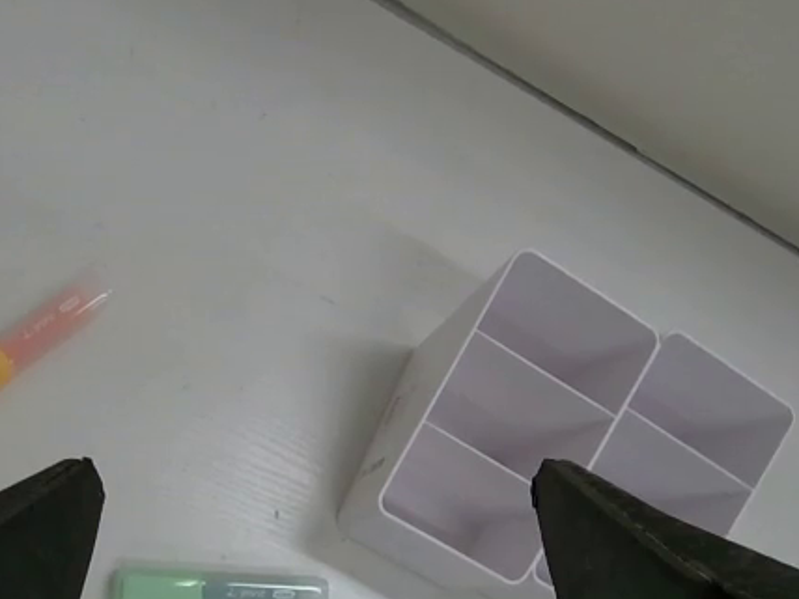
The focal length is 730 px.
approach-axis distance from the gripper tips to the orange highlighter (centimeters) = 19
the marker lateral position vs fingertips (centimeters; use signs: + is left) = 6
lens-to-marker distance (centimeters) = 39
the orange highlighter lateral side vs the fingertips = left
